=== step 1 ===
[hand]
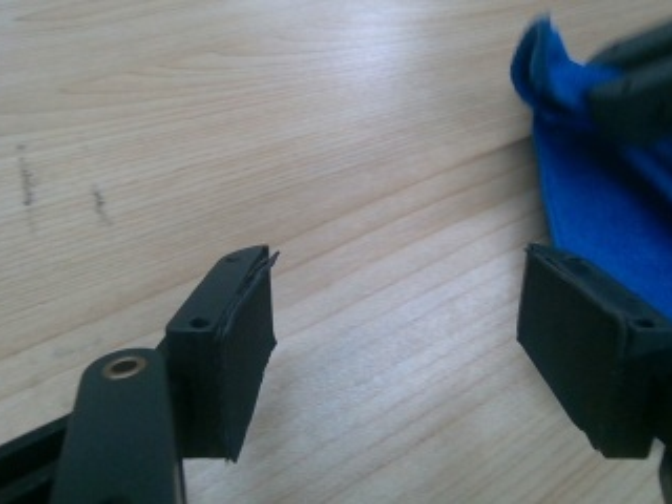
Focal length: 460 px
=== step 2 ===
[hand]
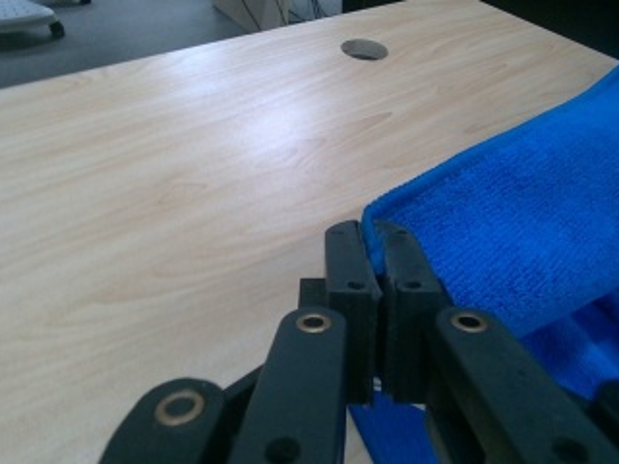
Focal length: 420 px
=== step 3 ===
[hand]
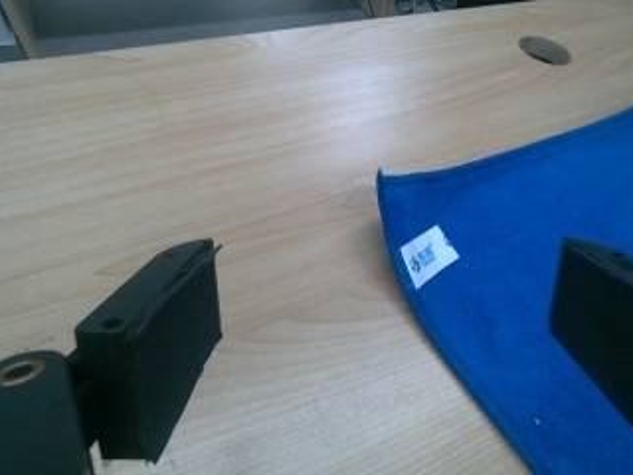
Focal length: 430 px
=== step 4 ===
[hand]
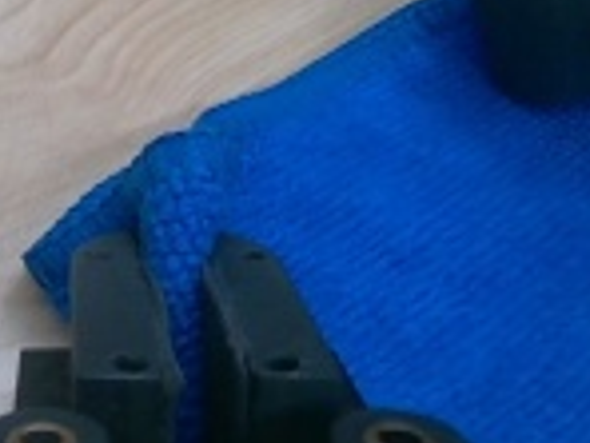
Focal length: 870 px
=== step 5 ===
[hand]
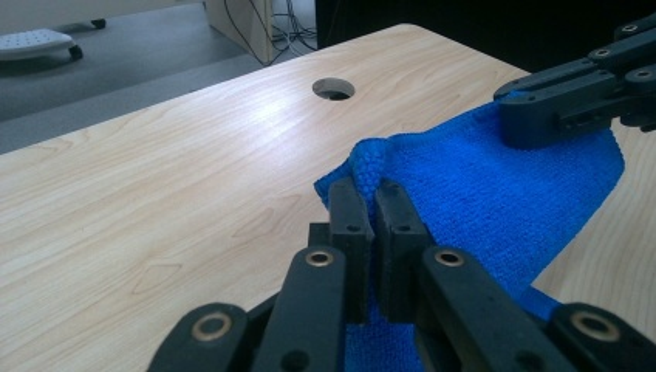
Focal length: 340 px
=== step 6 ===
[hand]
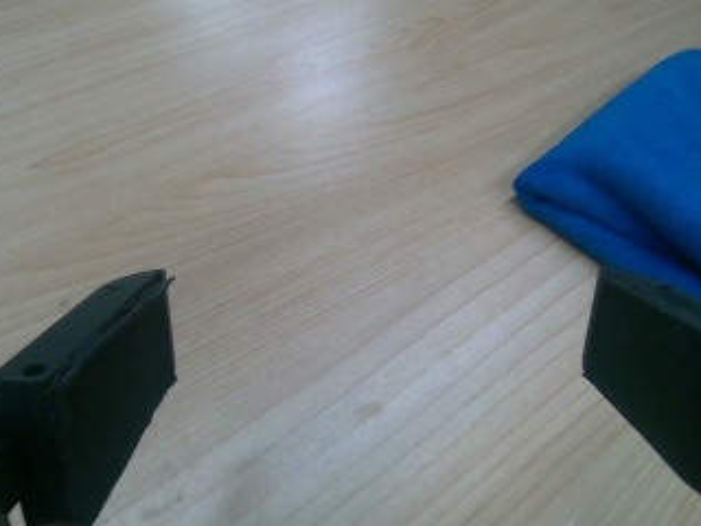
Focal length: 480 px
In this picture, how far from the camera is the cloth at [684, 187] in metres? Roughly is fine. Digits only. 0.19
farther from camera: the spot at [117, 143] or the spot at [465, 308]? spot at [117, 143]
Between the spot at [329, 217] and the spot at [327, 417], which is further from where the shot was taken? spot at [329, 217]
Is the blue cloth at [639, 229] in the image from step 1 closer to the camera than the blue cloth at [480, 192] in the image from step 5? Nope.
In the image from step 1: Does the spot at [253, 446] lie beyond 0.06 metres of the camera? Yep.
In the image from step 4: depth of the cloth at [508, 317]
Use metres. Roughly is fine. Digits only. 0.13
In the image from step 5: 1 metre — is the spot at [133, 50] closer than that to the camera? Nope.
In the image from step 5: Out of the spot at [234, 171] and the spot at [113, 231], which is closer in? spot at [113, 231]
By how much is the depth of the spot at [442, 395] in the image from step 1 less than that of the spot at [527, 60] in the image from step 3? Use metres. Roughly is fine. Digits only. 0.23
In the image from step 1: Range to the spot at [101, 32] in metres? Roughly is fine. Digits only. 0.20
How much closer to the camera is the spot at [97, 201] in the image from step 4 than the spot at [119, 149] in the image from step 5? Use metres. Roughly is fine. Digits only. 0.19
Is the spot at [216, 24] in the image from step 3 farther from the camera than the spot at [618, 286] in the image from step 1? Yep.
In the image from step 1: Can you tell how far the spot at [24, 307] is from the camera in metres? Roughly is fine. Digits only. 0.14
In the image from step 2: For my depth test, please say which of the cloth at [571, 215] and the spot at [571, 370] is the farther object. spot at [571, 370]
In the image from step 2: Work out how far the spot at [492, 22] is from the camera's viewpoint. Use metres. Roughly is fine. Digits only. 0.51
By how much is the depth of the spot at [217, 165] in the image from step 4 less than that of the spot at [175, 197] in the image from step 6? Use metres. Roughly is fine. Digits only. 0.10
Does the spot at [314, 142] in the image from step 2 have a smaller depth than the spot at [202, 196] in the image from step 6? Nope.
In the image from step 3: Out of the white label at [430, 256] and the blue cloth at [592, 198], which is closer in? white label
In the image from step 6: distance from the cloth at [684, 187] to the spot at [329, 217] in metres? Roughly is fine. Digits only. 0.14
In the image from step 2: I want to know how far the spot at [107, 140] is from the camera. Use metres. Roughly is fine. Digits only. 0.30
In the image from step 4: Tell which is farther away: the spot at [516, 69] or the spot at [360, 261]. spot at [516, 69]
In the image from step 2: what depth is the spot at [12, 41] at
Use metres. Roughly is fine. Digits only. 1.57
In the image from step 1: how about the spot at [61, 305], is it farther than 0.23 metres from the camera Nope.
